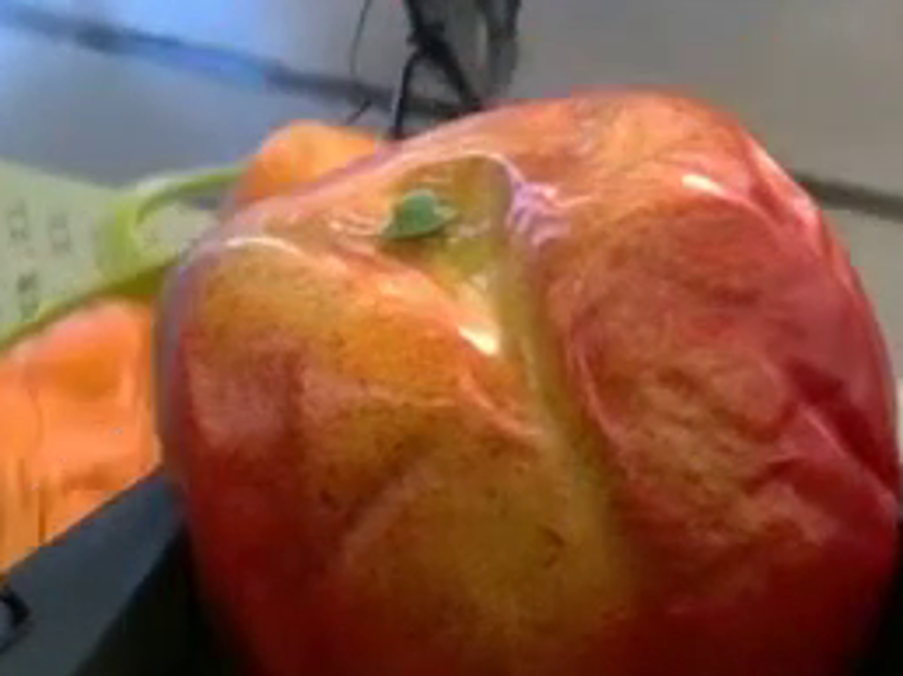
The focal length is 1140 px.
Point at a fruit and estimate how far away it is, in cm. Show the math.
Pixel: (530, 443)
Edges: (209, 599), (877, 337)
Span in pixels = √((877 - 209)² + (599 - 337)²) = 718 px
Actual span ≈ 5.2 cm
Distance = focal length · actual span / span in pixels = 1140 · 5.2 / 718 = 8.3 cm
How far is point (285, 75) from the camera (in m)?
2.270
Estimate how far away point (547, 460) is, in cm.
7.5
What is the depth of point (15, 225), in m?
0.337
